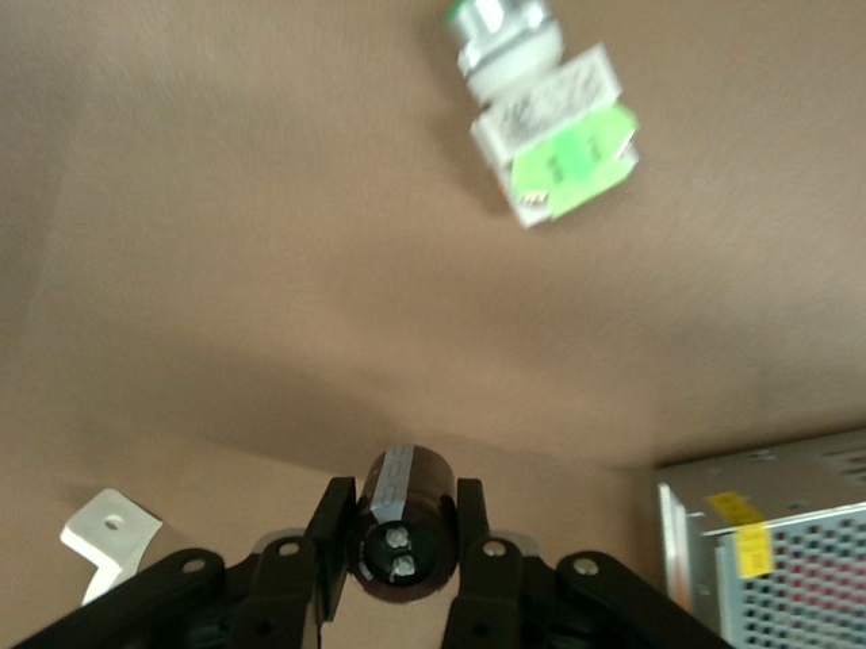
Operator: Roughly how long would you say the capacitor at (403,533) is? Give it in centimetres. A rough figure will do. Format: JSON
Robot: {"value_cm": 5}
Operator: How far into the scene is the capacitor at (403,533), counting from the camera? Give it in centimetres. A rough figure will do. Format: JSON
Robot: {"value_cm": 14}
